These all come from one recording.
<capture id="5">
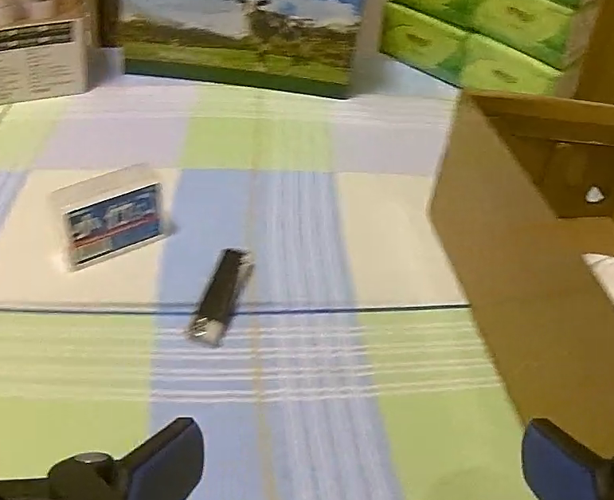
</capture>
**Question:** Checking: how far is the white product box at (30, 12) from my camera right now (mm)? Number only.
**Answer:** 548

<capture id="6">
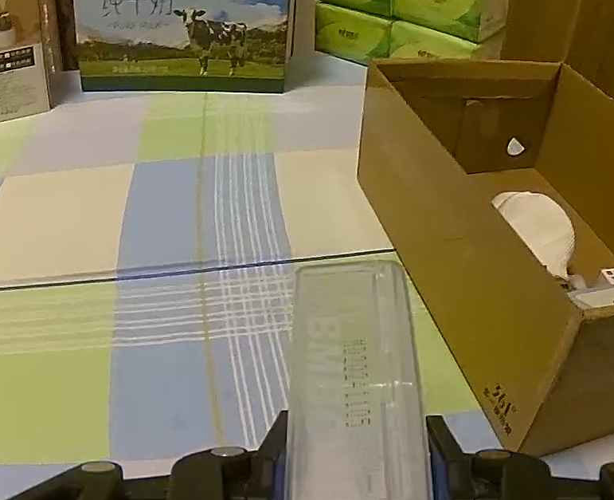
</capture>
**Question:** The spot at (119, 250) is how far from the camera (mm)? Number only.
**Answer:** 495

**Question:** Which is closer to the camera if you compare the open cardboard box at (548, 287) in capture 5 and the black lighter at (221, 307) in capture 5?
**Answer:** open cardboard box

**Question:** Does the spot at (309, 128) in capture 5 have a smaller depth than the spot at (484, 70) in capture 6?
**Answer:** No

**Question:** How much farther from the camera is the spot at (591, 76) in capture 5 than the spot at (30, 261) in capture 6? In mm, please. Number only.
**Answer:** 355

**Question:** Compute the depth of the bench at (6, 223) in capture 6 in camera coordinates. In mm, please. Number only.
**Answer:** 519

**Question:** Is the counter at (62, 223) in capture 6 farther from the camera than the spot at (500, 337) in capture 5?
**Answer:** Yes

